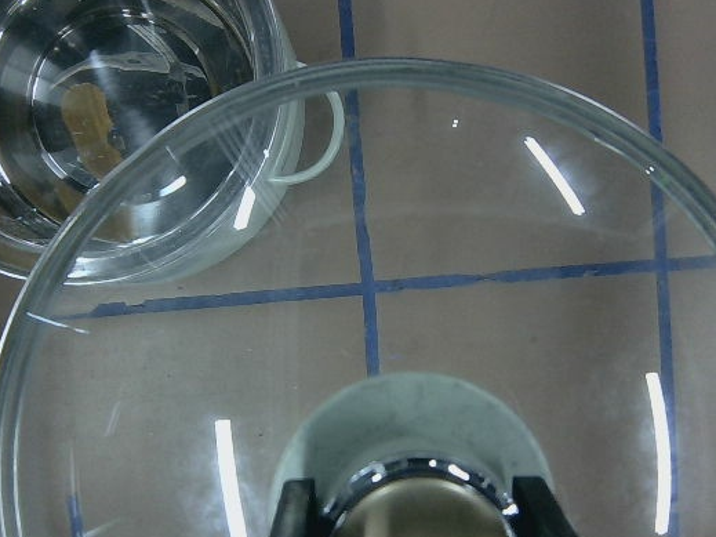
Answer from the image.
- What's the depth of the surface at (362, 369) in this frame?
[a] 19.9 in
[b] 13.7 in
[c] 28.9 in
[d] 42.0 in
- [a] 19.9 in
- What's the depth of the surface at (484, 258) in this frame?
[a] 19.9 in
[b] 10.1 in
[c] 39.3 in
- [a] 19.9 in
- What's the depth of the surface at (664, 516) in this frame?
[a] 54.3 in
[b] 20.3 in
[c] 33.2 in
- [b] 20.3 in
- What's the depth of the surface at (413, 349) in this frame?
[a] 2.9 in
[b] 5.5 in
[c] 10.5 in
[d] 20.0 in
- [d] 20.0 in
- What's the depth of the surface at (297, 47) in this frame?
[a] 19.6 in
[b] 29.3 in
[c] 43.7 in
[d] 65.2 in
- [a] 19.6 in
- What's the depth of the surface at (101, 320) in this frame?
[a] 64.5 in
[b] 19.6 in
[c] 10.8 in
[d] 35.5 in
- [b] 19.6 in
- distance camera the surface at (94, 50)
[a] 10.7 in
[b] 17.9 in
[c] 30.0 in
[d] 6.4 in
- [b] 17.9 in
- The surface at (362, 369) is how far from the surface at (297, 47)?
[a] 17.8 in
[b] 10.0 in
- [b] 10.0 in
